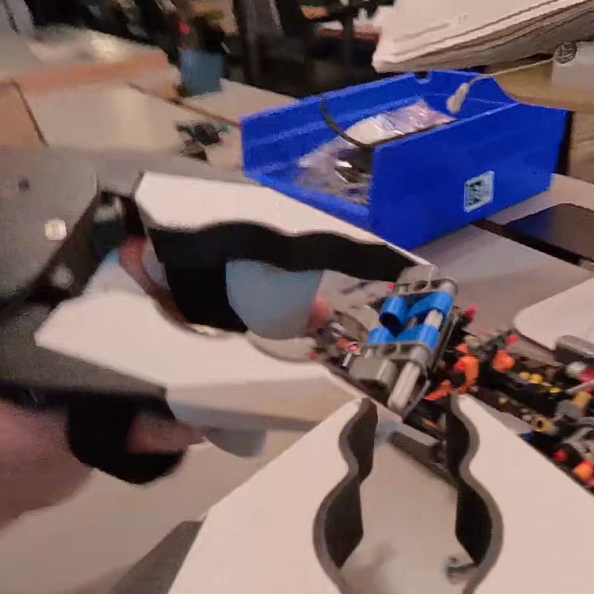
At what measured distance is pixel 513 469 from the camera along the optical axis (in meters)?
0.096

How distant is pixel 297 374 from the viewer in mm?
172

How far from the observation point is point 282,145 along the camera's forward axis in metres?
0.731

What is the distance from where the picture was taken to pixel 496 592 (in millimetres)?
70

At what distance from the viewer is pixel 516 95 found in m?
0.402

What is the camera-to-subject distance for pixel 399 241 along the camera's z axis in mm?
590

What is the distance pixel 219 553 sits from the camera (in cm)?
8.4

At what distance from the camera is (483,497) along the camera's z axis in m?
0.090
